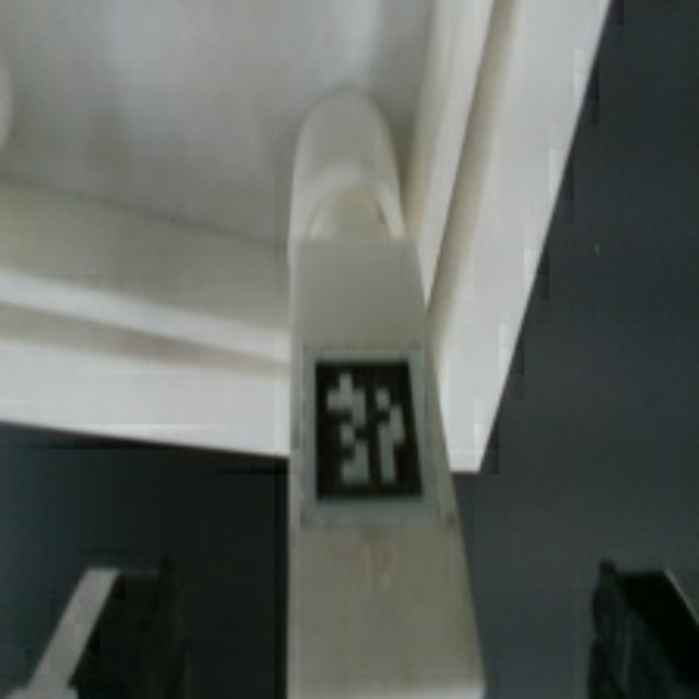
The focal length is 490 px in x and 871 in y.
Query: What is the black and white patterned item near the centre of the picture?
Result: A fiducial marker
Query: The surface at x=17, y=532 closer than 150 millimeters to the lens? (Y/N)
Result: N.
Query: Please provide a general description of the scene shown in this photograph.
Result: A pale bar bearing a black and white square-patterned marker extends up from the bottom of the view towards the corner of a white, framed object. The surroundings are a plain, dark grey surface, and parts of a gripper are visible in the lower corners. The image is somewhat blurry.
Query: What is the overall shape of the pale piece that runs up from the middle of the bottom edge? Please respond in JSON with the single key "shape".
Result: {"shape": "long rectangular bar"}
